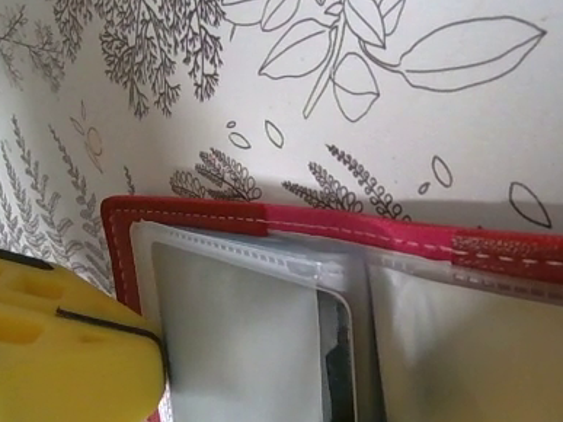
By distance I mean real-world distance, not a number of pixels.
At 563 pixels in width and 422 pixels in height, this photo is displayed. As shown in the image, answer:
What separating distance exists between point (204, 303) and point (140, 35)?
58 millimetres

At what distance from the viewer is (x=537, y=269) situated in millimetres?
66

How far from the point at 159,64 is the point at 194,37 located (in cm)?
1.5

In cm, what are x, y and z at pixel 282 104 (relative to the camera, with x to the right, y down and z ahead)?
(0.0, -1.8, 9.8)

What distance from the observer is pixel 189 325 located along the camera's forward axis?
5.07 inches

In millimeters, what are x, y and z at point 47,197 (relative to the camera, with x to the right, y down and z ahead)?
(-75, -4, 192)

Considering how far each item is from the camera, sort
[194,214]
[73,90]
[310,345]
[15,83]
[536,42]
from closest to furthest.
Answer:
[536,42], [310,345], [194,214], [73,90], [15,83]

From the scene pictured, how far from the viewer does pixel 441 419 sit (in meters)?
0.08

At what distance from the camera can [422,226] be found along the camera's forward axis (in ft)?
0.26

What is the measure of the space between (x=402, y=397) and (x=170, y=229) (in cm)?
6.3

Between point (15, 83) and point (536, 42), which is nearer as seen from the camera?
point (536, 42)

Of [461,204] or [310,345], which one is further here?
[310,345]

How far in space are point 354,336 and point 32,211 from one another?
0.501ft

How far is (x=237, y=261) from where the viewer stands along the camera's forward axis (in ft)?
0.36

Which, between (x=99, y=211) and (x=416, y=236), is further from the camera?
(x=99, y=211)

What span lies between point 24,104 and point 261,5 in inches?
4.62

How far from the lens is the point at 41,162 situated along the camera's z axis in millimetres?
188

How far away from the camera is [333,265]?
8.8 cm

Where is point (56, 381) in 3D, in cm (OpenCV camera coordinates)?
(-4.0, 3.1, 10.5)

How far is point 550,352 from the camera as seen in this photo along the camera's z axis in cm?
6.6

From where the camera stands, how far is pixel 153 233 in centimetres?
13.2

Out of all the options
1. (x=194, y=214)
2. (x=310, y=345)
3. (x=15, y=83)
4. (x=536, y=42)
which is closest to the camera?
(x=536, y=42)
